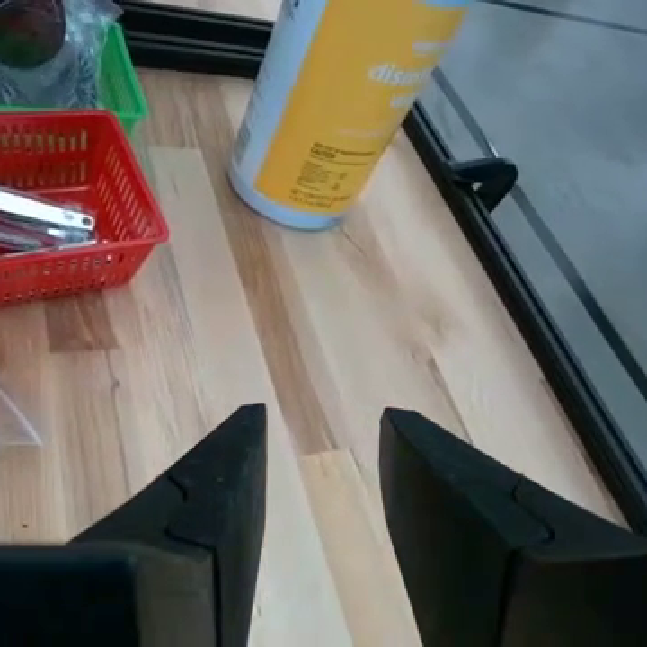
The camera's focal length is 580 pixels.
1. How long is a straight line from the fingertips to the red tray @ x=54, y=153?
34 centimetres
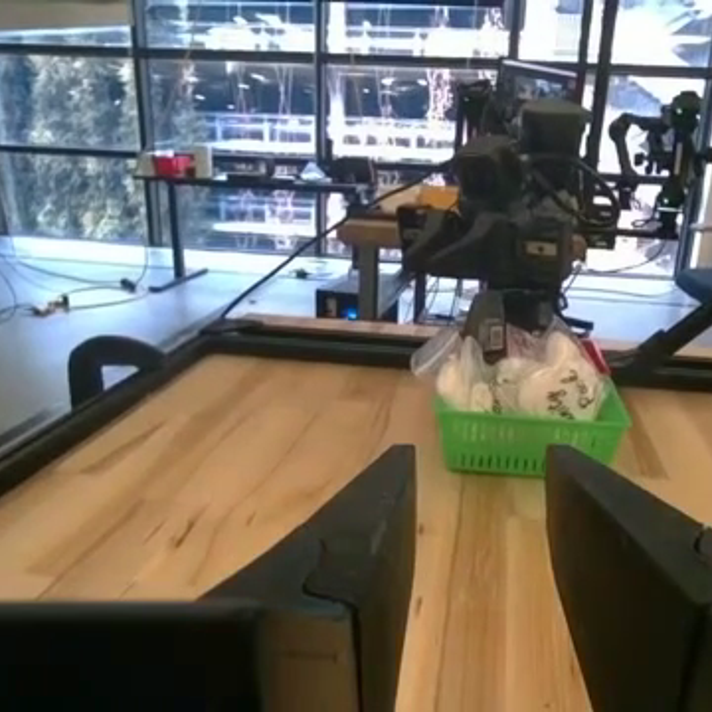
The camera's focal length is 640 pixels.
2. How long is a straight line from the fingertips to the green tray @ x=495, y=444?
40 centimetres
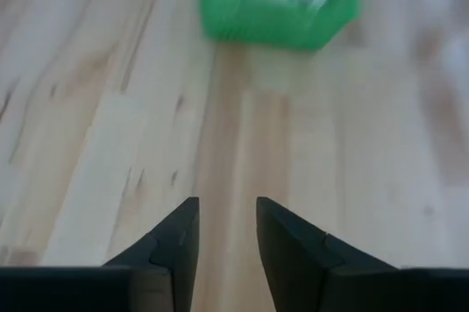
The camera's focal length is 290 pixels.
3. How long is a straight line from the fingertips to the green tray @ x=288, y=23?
23 centimetres
